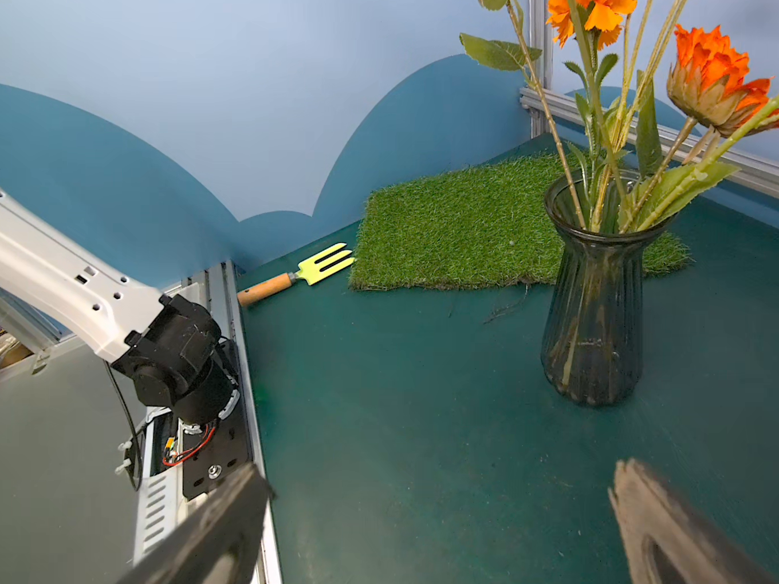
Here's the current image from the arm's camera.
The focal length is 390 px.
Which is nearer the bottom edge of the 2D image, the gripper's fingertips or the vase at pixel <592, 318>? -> The gripper's fingertips are nearer the bottom of the 2D image than the vase at pixel <592, 318>.
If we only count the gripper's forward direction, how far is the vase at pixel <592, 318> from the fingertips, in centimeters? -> Estimated 24.0 centimeters.
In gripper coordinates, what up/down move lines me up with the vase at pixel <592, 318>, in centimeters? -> The gripper should go 10.0 centimeters down.
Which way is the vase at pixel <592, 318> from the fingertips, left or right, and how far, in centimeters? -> Should be 14.5 centimeters to the right.
